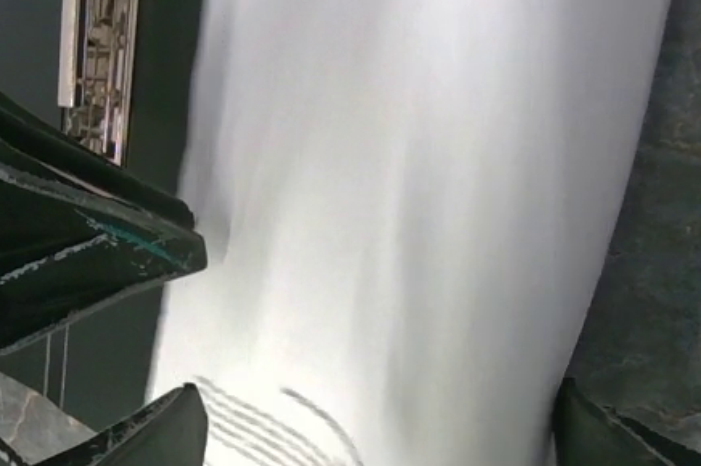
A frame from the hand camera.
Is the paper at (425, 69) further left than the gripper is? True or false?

False

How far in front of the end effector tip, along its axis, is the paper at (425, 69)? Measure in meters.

About 0.089 metres.

